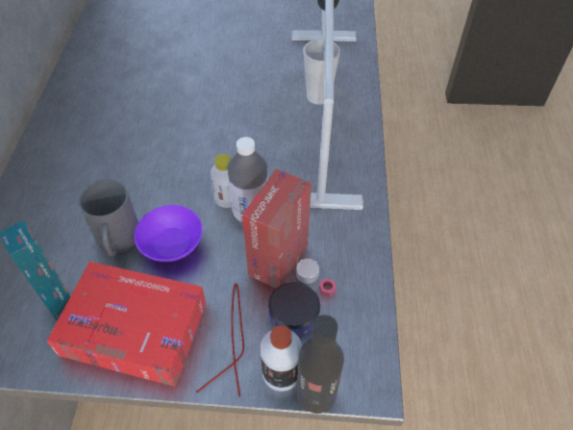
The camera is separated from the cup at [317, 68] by 987 mm.
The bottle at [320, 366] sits 716 mm from the camera.
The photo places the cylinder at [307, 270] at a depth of 964 mm.
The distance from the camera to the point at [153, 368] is 819 mm.
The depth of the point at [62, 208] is 1071 mm.
